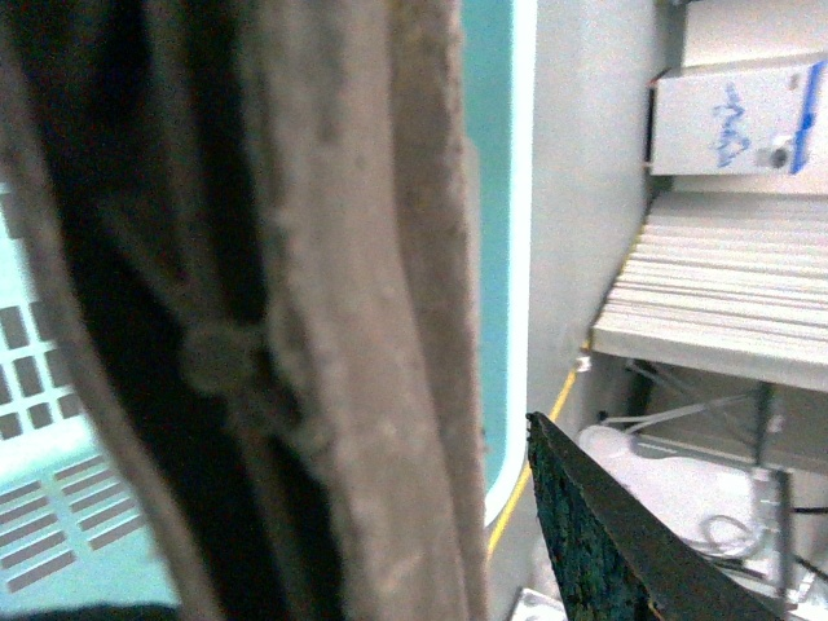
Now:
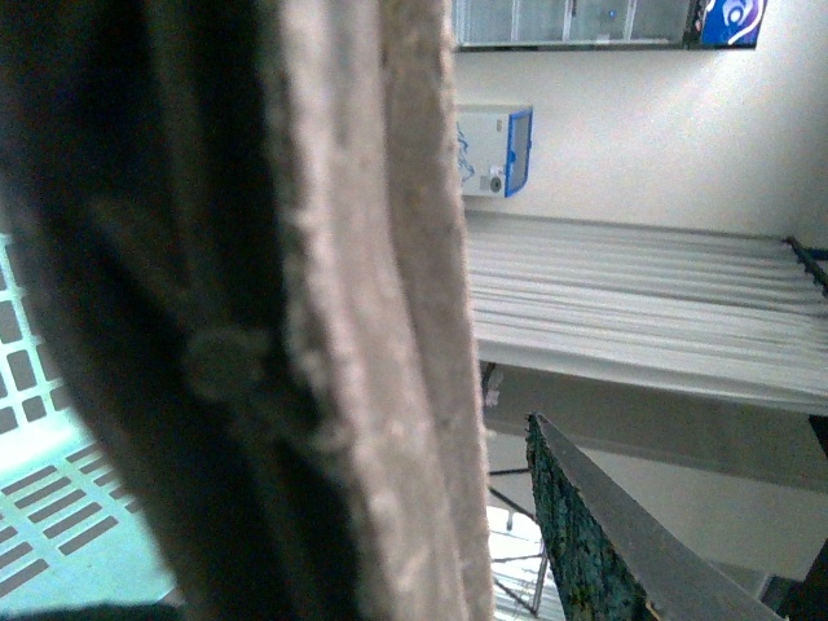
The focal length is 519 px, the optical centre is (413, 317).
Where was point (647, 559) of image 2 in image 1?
on the gripper
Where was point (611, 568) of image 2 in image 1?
on the gripper
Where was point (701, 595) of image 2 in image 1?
on the gripper
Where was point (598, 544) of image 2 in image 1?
on the gripper
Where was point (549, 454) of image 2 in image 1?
on the gripper
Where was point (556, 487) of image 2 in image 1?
on the gripper
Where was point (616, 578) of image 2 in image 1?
on the gripper
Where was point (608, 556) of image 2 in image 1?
on the gripper
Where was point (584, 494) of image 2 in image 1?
on the gripper
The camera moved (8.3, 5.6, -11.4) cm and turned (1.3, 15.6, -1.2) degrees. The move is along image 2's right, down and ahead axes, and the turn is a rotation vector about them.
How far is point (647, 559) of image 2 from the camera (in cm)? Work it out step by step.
In image 1: it moves with the camera, so can't triangulate
Depth by eye ≈ 6.4 cm
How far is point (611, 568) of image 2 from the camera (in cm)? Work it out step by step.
In image 1: it moves with the camera, so can't triangulate
Depth by eye ≈ 6.5 cm
